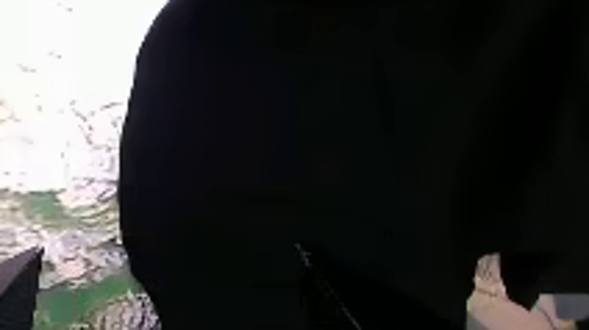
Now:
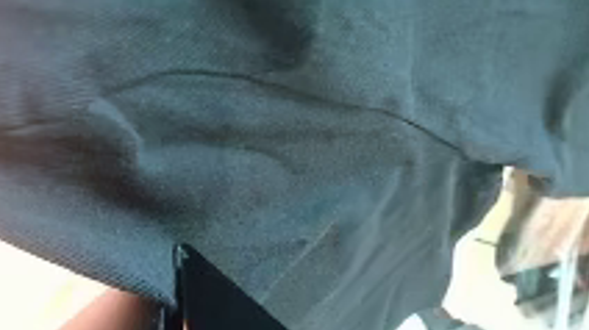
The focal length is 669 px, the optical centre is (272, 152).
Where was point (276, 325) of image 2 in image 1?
on the gripper
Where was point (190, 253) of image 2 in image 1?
on the gripper
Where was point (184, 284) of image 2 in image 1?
on the gripper
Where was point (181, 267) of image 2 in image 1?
on the gripper
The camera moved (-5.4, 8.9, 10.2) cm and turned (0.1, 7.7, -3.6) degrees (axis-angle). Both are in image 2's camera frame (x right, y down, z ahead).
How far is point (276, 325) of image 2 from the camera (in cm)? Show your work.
Match in image 1: it moves with the camera, so can't triangulate
Depth by eye ≈ 11.6 cm
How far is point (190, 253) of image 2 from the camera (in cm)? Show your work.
Match in image 1: it moves with the camera, so can't triangulate
Depth by eye ≈ 15.1 cm
